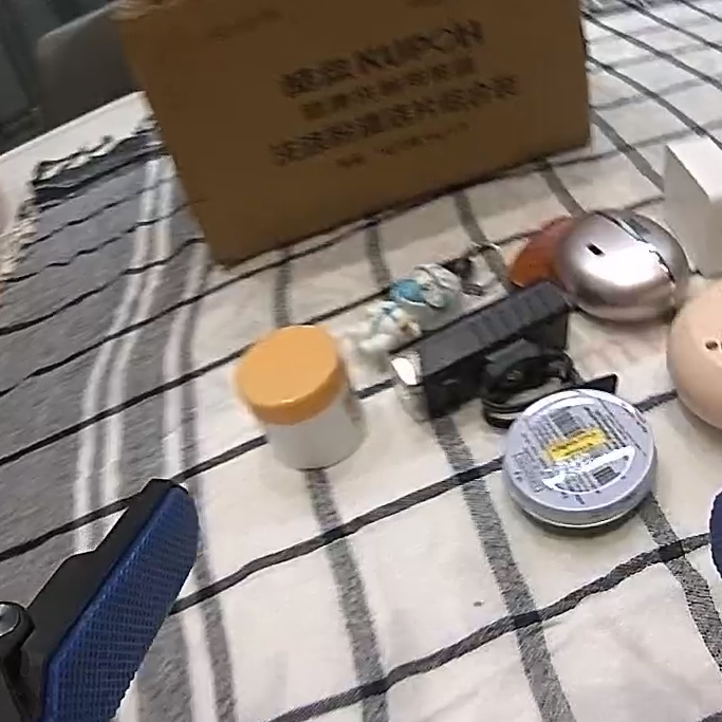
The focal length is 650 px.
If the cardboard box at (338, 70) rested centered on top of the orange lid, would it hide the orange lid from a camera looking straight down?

yes

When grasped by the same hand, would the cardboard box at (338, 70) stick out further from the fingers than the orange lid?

yes

